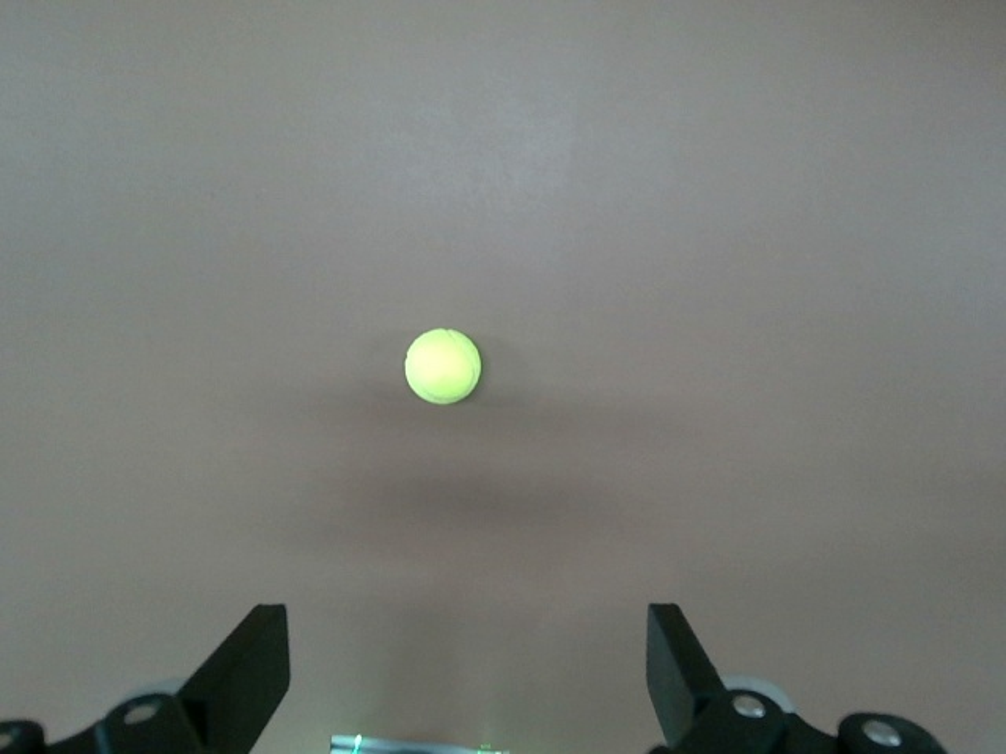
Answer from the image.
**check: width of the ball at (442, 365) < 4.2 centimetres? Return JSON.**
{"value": false}

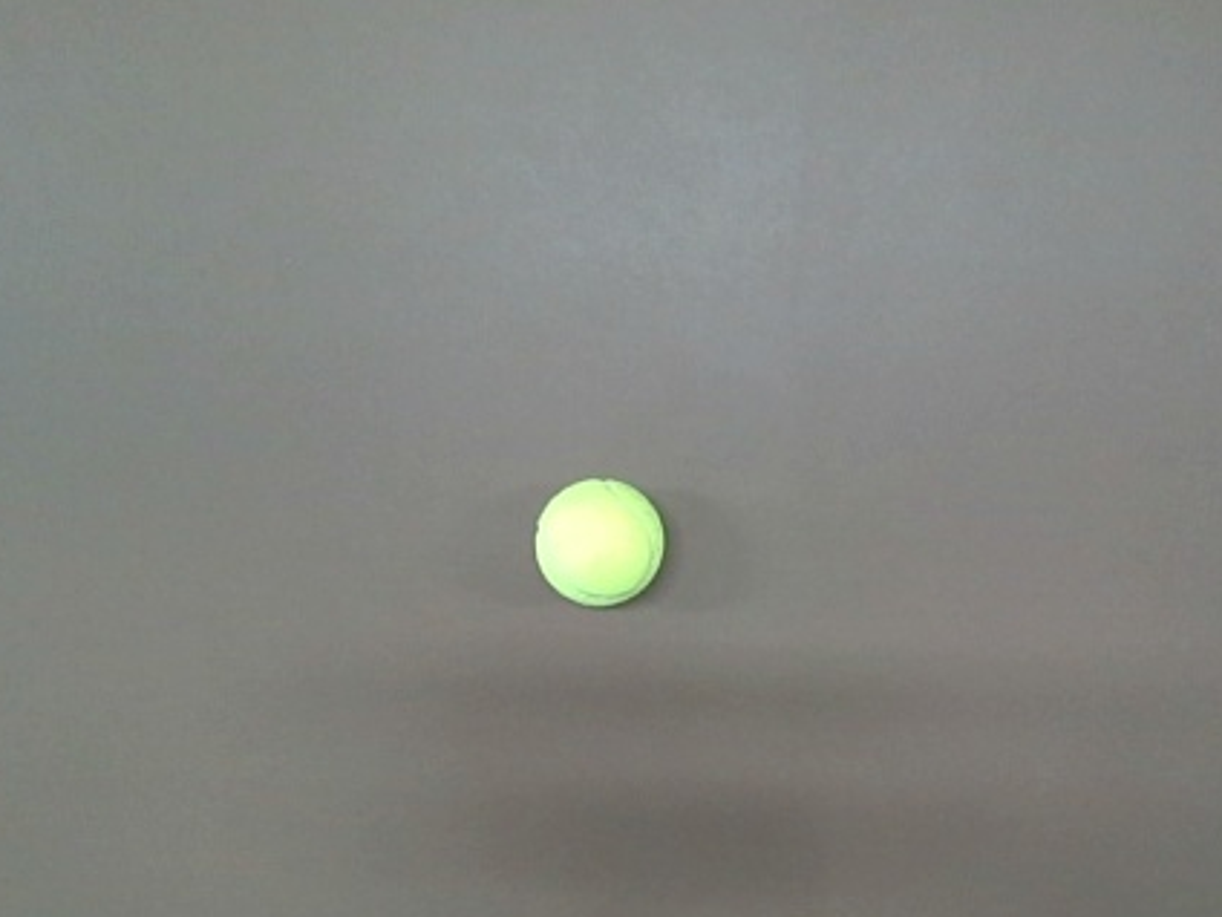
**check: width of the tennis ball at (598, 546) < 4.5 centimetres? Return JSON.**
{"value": false}

